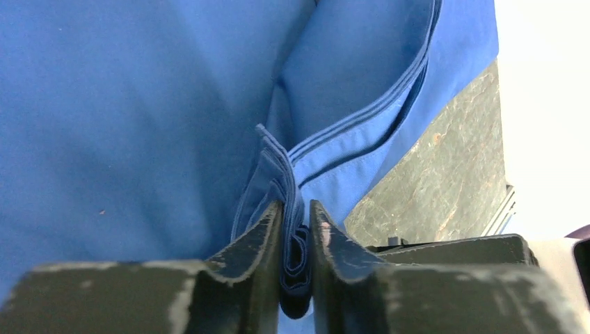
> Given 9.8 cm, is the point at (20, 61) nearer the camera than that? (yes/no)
no
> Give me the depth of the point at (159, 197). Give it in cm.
20.7
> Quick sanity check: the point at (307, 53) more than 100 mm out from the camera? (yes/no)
yes
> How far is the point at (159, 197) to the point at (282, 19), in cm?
17.4
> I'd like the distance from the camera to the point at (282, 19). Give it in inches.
9.9
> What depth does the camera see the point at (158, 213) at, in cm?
20.8
